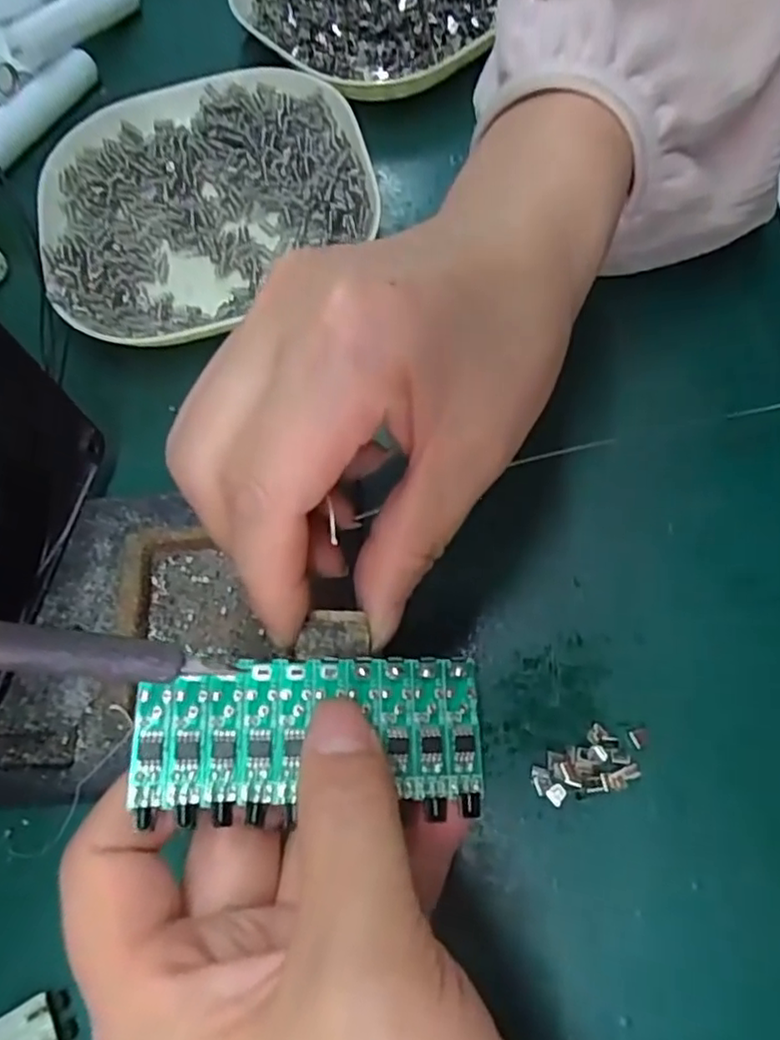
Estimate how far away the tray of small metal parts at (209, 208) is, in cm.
29.1
